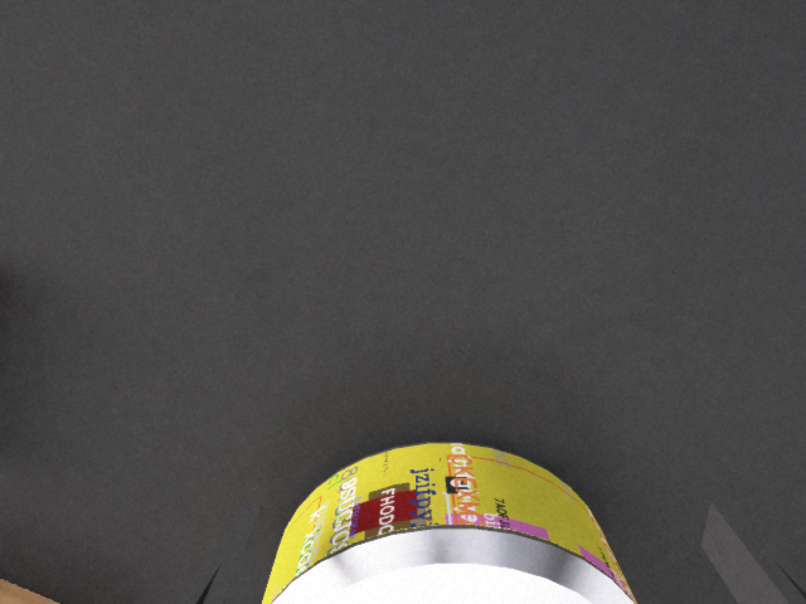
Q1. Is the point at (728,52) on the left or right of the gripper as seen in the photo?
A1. Hmm, right.

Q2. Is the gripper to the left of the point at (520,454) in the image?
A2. yes

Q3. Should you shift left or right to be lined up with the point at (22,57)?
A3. The point at (22,57)? left.

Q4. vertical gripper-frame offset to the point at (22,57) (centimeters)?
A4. That's 7.9 centimeters up, gripper frame.

